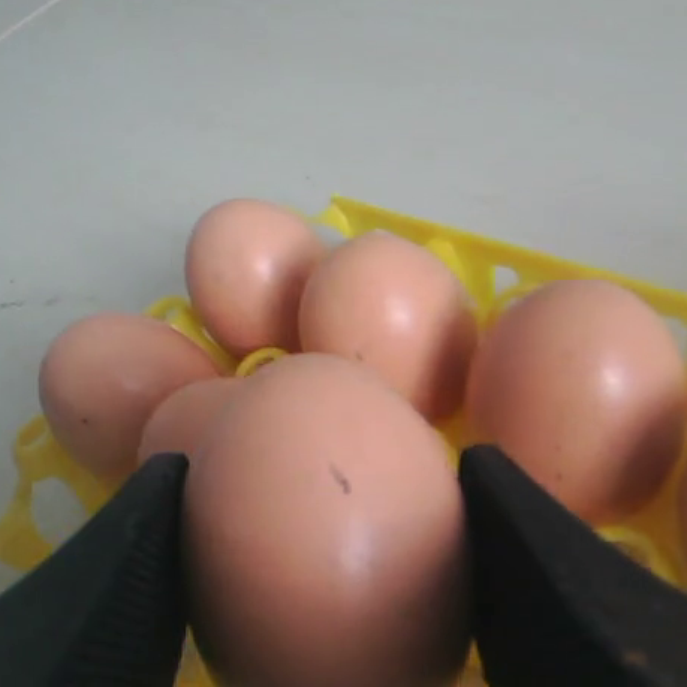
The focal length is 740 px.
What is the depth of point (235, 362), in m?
0.206
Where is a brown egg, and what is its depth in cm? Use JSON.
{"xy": [324, 521], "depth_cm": 9.4}
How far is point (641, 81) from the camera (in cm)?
30.0
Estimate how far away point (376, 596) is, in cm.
9.2
